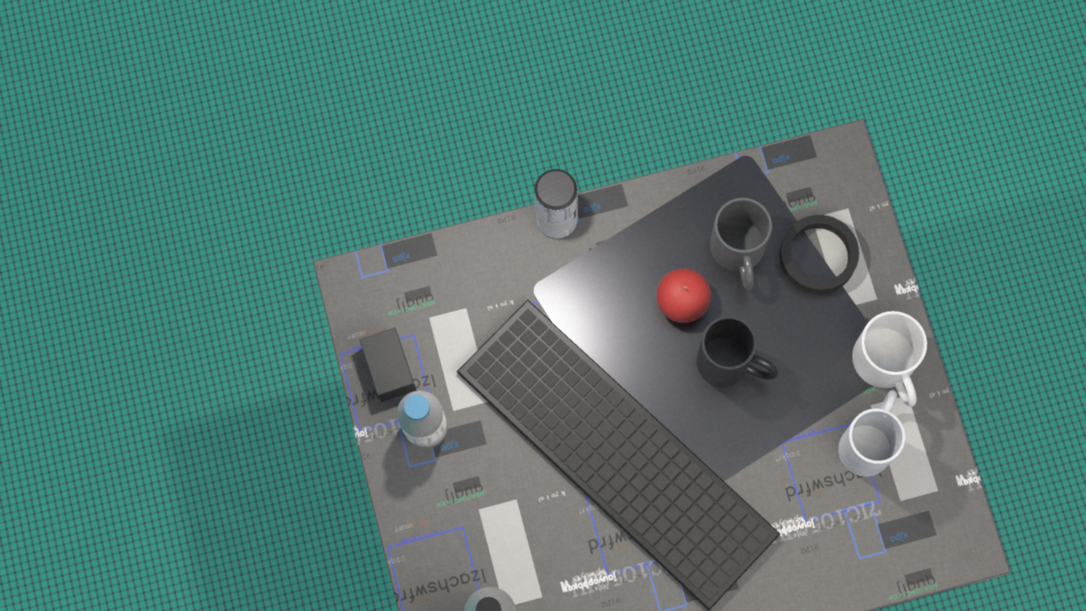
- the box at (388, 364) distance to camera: 2.4 m
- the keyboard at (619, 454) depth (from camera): 2.4 m
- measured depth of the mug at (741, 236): 2.5 m
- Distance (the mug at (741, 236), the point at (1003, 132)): 1.2 m
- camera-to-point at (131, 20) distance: 3.5 m
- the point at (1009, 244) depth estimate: 3.4 m
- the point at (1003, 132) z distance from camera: 3.5 m
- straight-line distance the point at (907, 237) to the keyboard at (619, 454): 1.2 m
